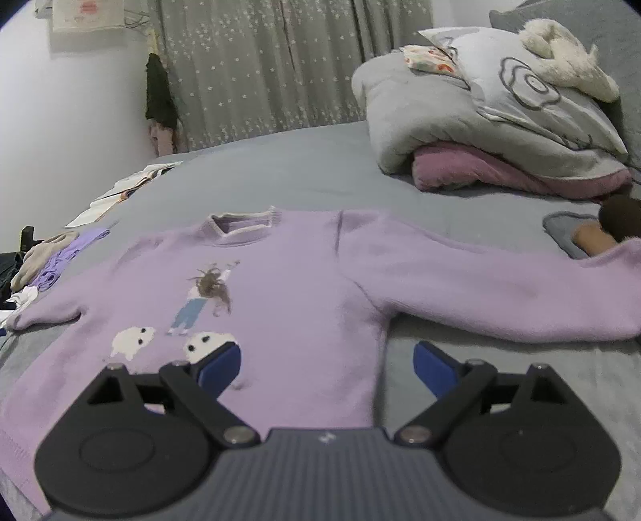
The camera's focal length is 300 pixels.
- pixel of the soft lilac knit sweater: (x=281, y=287)
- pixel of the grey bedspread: (x=300, y=168)
